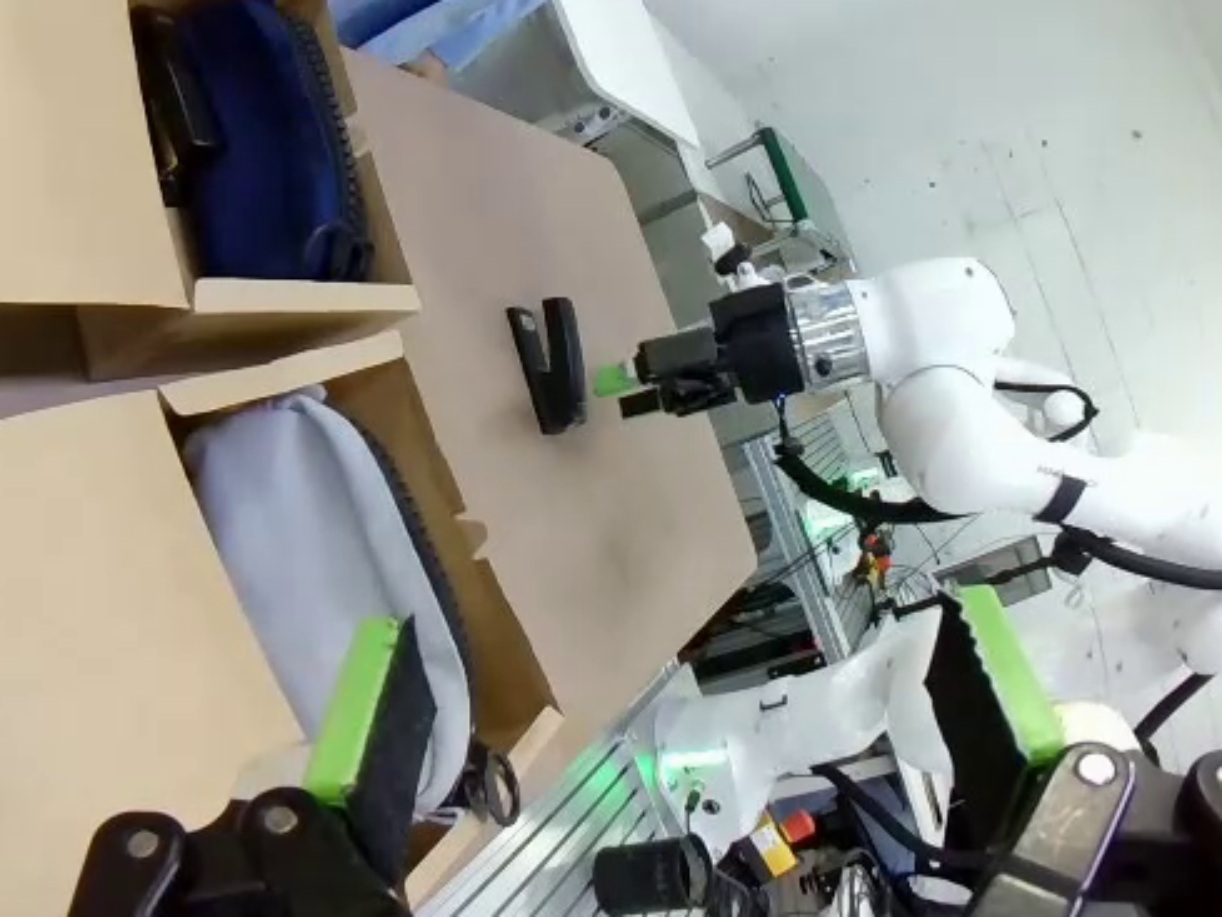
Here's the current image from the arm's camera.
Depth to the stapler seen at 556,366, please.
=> around 79.0 centimetres
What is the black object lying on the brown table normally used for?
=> Fastening sheets of paper together
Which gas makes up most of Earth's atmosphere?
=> Nitrogen
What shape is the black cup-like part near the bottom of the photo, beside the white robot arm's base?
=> Cylindrical
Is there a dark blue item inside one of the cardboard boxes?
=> Yes
